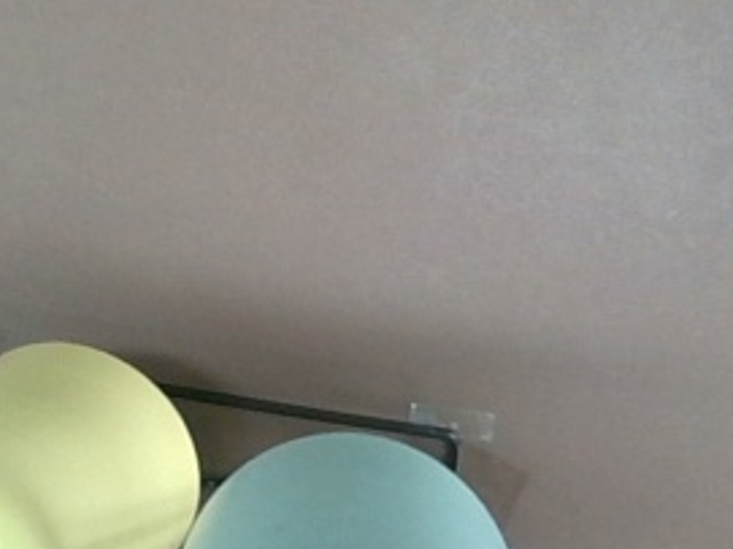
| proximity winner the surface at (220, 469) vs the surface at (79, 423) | The surface at (79, 423). |
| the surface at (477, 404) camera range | 37.1 cm. |
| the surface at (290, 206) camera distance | 37.3 cm. |
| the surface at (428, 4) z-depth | 36.4 cm. |
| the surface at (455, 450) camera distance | 37.2 cm. |
